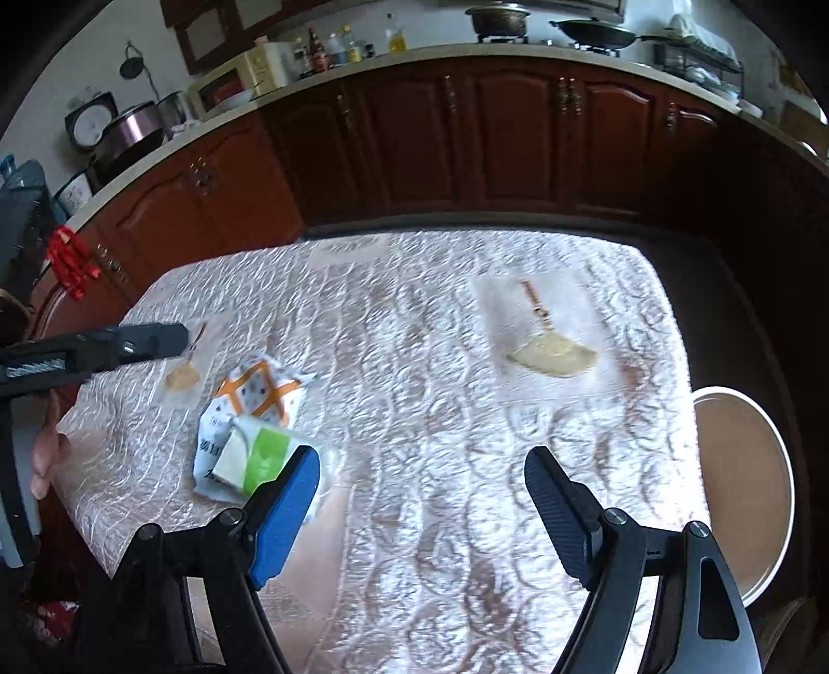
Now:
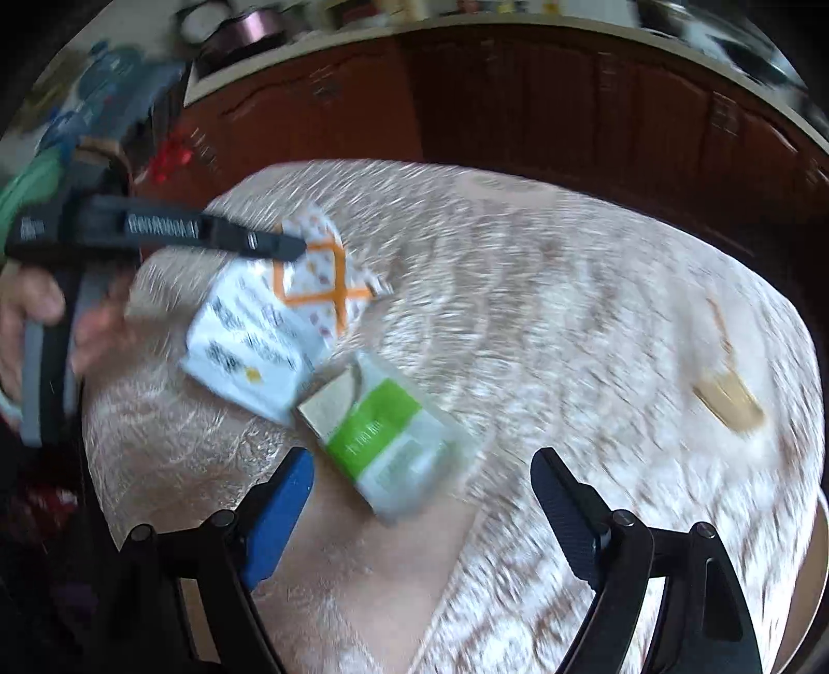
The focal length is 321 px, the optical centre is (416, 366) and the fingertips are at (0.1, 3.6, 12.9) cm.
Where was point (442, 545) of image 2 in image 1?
[333, 520]
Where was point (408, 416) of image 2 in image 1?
[284, 447]
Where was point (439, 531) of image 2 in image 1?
[329, 512]
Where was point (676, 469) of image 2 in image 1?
[500, 422]
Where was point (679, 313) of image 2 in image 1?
[489, 304]
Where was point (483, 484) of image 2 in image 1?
[349, 471]
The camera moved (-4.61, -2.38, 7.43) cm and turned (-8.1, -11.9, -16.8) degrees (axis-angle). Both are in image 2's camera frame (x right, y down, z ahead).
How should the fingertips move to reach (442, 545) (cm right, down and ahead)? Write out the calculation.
In image 1: (333, 520)
Lens distortion: noticeable, but triangulation still works here
With the camera's turn undone = (333, 520) rotated by (8.1, 11.9, 16.8) degrees = (372, 445)
Parallax in y = 445 - 545 = -100 px
Pixels from centre = 445 - 366 = 79 px
Depth = (focal length * move down - pixels from centre * move ahead) / parallax = (321 * (-2.38) - 79 * 7.43) / (-100) = (-763.98 - 586.97) / (-100) = -1350.95 / (-100) = 13.5 cm
Right of the camera ≈ 1.2 cm
Down from the camera ≈ 8.5 cm
From the fingertips = (right, down, depth) - fingertips = (1.2, 8.5, 13.5) - (0.1, 3.6, 12.9) = (1.1, 4.9, 0.6) cm
Between the fingers? no
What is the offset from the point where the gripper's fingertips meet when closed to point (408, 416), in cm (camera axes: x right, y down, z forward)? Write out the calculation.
In image 1: (284, 447)
Lens distortion: too large to triangulate
Estimated depth ≈ 13.6 cm
Right of the camera = (x - centre x) * depth / focal length = (408 - 416) * 13.6 / 321 = -0.3 cm
Down from the camera = (y - centre y) * depth / focal length = (416 - 366) * 13.6 / 321 = 2.1 cm
From the fingertips = (right, down, depth) - fingertips = (-0.3, 2.1, 13.6) - (0.1, 3.6, 12.9) = (-0.4, -1.5, 0.7) cm
Between the fingers? maybe
